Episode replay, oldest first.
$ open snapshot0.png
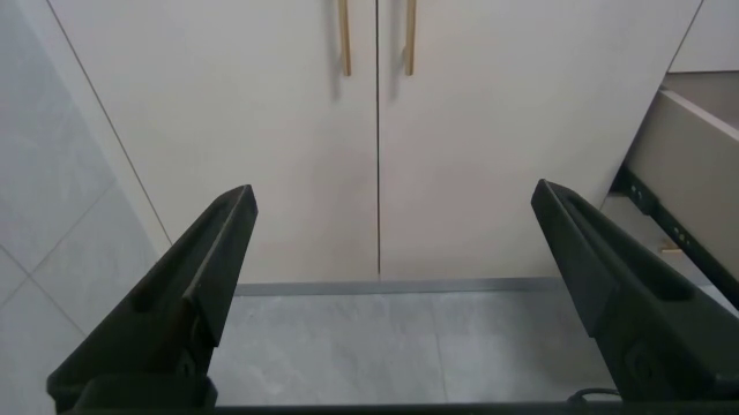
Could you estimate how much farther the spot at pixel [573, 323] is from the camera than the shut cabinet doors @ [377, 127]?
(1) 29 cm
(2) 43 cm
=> 1
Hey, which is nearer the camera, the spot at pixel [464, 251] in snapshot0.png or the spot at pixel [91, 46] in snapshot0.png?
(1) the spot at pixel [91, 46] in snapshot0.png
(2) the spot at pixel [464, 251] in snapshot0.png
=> 1
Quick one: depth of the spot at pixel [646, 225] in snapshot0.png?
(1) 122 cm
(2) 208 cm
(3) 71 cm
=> 3
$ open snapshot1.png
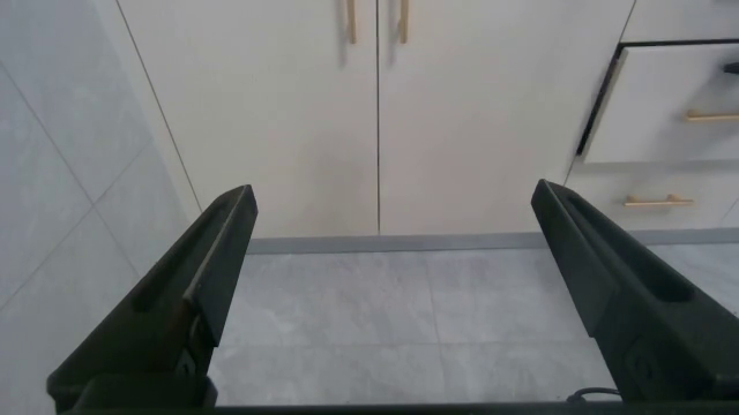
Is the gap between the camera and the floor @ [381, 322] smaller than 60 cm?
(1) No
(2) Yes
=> 1
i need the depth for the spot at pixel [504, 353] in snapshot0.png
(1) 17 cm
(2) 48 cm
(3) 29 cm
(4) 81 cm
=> 4
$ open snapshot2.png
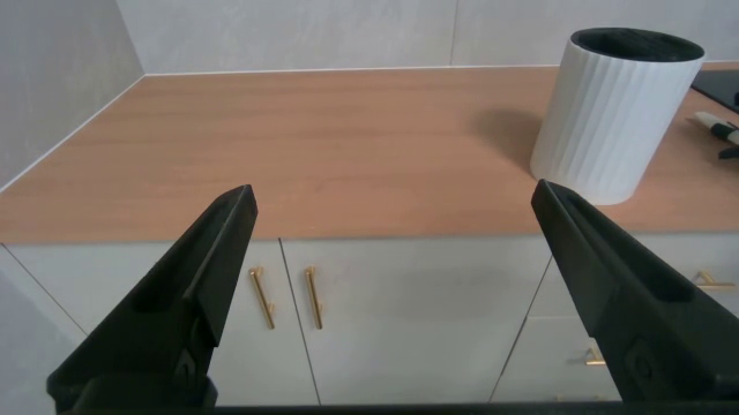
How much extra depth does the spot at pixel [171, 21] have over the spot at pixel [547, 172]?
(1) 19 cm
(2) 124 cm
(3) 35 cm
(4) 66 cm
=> 3
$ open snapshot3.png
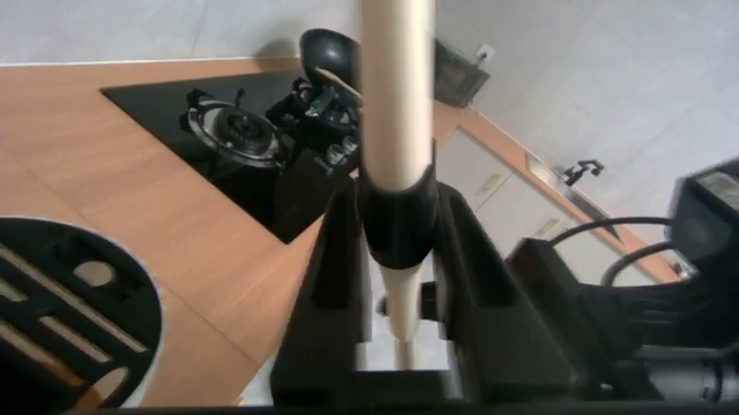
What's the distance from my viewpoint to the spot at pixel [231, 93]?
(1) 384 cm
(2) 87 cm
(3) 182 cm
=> 2
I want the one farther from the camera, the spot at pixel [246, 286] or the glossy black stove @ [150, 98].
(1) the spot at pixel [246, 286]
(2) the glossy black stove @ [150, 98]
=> 2
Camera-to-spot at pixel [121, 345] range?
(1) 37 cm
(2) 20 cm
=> 2
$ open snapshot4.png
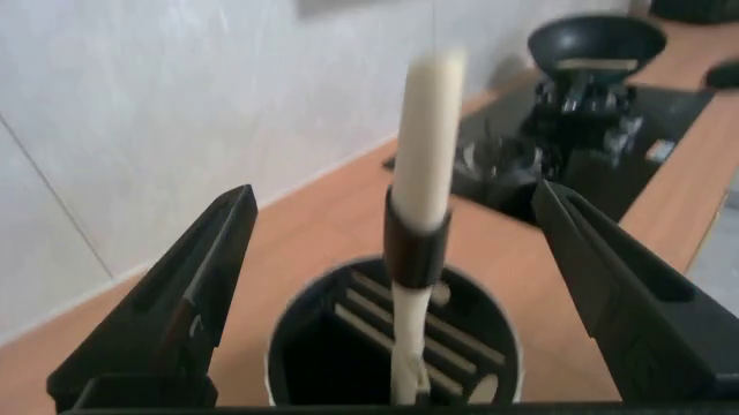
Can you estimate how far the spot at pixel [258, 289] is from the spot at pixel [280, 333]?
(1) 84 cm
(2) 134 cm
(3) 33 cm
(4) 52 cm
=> 3
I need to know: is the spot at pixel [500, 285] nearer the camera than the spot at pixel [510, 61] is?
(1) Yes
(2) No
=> 1
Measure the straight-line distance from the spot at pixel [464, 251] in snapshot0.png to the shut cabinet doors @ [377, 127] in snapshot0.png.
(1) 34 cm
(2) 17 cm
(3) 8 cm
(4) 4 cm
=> 1
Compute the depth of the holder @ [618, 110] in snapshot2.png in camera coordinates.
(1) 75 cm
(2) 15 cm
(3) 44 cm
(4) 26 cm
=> 3
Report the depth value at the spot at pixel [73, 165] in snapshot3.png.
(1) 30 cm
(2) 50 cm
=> 2
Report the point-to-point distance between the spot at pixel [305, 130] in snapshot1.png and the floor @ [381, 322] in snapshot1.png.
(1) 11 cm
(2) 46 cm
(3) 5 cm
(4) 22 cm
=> 2
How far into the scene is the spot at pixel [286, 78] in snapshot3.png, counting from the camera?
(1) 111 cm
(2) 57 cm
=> 1
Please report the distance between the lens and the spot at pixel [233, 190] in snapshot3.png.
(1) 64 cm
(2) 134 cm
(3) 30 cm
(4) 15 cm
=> 1
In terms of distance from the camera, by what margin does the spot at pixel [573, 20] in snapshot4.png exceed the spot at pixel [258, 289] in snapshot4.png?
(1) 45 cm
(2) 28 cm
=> 1
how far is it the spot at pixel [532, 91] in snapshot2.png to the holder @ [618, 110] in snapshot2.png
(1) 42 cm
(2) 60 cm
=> 1
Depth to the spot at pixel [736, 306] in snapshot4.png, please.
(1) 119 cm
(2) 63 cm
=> 1
